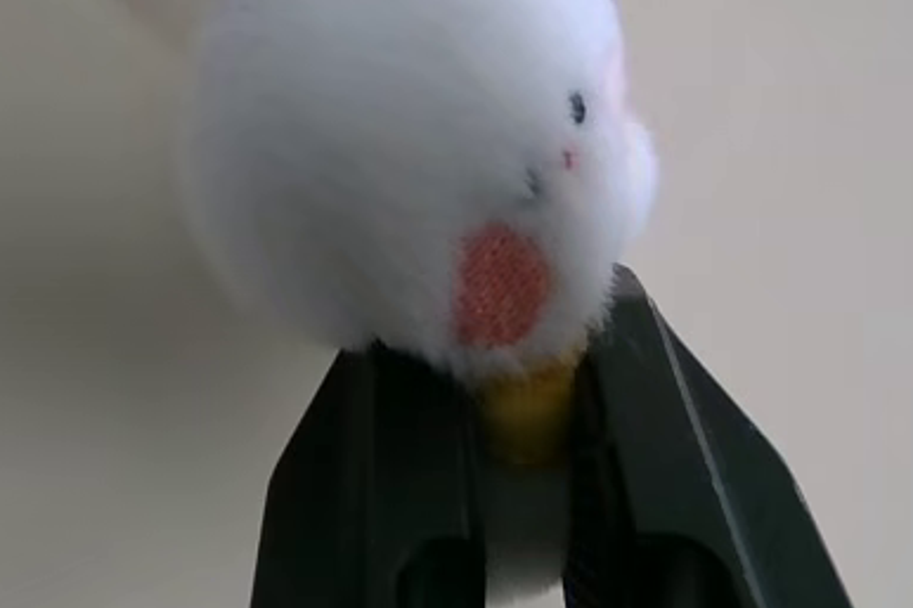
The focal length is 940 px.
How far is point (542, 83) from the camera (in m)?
0.07
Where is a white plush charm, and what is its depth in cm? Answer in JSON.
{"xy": [398, 93], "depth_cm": 6.5}
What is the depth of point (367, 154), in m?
0.07
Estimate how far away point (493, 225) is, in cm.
6.6
